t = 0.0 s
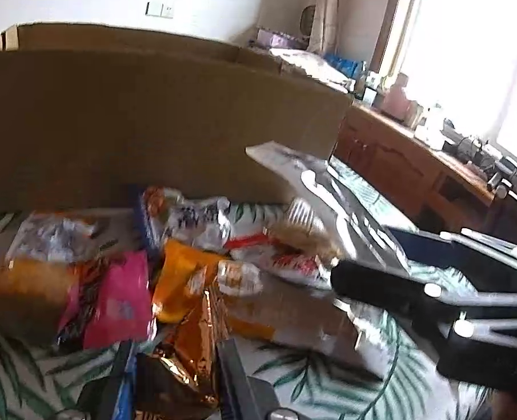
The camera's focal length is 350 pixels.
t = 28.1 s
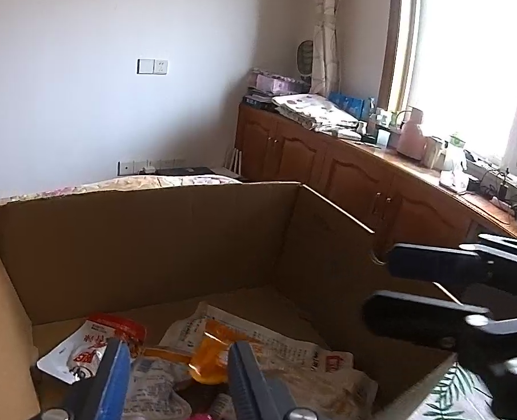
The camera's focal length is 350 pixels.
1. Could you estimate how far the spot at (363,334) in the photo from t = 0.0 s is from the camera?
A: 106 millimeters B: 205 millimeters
B
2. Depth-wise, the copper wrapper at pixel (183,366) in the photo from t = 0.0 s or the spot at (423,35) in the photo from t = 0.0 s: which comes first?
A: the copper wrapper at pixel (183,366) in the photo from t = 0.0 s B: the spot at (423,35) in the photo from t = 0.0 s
A
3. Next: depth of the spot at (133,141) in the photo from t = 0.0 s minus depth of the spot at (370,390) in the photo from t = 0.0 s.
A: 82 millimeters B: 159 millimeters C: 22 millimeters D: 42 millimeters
D
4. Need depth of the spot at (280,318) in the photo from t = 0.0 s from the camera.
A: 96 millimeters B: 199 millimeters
B
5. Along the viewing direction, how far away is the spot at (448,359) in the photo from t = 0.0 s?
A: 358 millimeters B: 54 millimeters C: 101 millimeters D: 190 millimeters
C
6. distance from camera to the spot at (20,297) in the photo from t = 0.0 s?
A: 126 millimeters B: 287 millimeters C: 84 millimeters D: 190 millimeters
A
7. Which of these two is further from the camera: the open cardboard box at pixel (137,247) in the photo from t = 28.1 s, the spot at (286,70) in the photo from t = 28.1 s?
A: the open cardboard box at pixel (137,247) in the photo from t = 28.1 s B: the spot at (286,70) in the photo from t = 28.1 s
B
